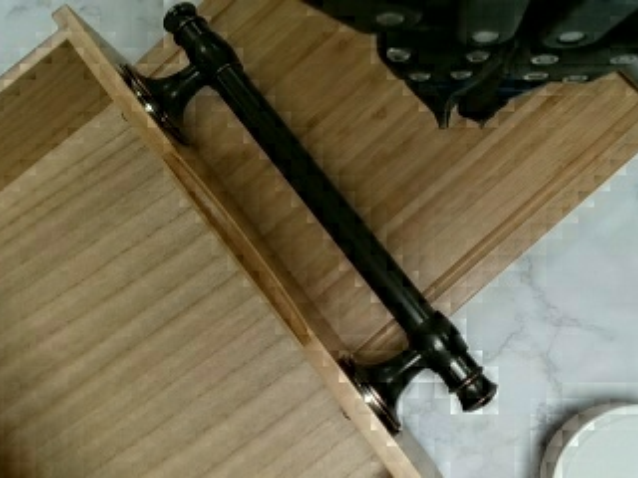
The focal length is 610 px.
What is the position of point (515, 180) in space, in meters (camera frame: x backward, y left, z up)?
(-0.422, -0.136, 0.041)

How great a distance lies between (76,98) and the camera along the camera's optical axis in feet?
1.428

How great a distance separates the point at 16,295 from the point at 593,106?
0.432 meters

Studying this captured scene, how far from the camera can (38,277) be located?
1.502ft

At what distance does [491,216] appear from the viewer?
0.422 metres

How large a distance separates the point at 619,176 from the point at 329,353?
0.244m

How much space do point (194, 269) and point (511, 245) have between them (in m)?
0.223

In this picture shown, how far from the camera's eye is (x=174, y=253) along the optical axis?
0.447 meters

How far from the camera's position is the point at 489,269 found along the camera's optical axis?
41.8cm

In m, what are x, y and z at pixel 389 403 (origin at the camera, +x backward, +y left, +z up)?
(-0.344, -0.040, -0.092)

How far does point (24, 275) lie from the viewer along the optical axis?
45.9 centimetres

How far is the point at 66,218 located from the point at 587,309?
0.377 meters

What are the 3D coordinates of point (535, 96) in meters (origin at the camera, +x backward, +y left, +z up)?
(-0.425, -0.151, 0.100)

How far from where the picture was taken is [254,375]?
0.433m

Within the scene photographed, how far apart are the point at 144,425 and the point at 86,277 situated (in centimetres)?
11.3

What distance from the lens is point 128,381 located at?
17.41 inches

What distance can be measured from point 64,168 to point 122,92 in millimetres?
127

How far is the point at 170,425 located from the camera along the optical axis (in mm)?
436
